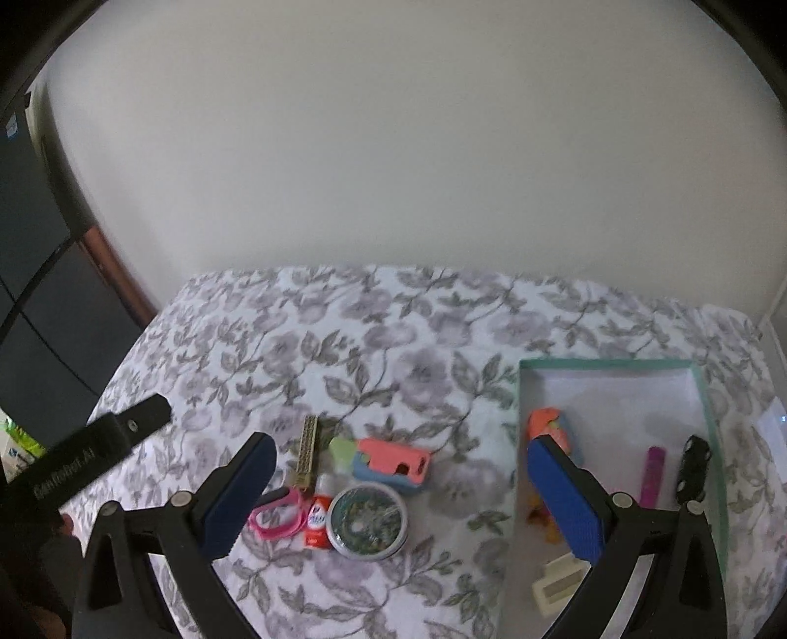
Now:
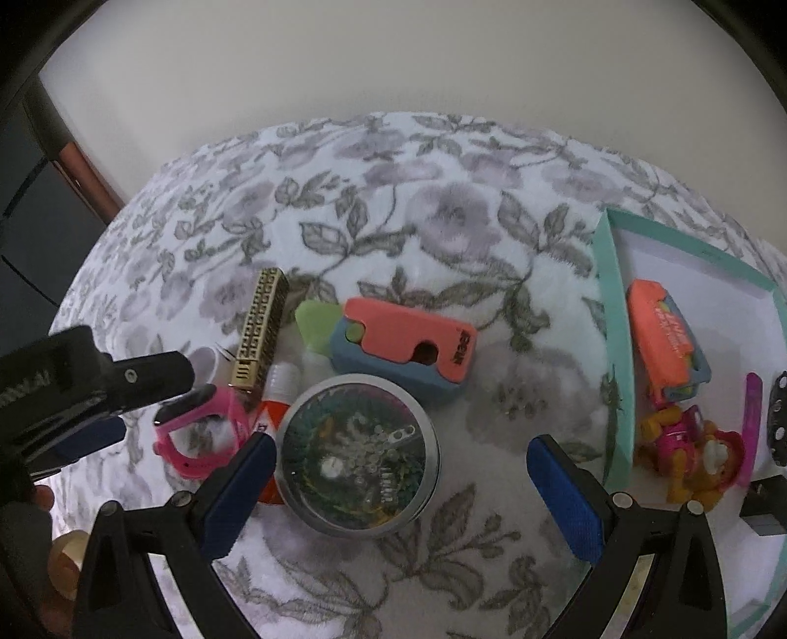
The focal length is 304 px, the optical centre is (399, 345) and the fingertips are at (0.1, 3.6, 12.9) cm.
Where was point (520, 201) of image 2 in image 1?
[467, 358]
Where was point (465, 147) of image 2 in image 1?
[434, 306]
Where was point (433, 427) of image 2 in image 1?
[406, 507]
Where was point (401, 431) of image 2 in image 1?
[390, 508]
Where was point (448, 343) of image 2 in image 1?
[414, 464]
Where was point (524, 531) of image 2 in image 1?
[464, 559]
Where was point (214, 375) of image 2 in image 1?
[284, 481]
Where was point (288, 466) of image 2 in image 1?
[334, 528]
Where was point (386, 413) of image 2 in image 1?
[383, 500]
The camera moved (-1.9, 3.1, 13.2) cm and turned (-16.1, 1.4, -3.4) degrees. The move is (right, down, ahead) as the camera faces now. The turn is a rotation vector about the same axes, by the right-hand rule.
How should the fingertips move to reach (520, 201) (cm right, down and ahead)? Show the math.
Match in image 1: (467, 358)
Lens distortion: too large to triangulate
Depth ≈ 19.3 cm
Right of the camera ≈ 9.0 cm
Down from the camera ≈ -10.7 cm
Offset = (right, down, depth) - fingertips = (9.0, -10.7, 19.3) - (0.1, 3.6, 12.9) = (8.9, -14.3, 6.4) cm
Would closing now pinch that exact spot? no
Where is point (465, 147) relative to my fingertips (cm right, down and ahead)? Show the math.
Match in image 1: (434, 306)
Lens distortion: too large to triangulate
Depth ≈ 23.7 cm
Right of the camera ≈ 6.3 cm
Down from the camera ≈ -18.8 cm
Offset = (right, down, depth) - fingertips = (6.3, -18.8, 23.7) - (0.1, 3.6, 12.9) = (6.2, -22.4, 10.8) cm
Would closing now pinch that exact spot? no
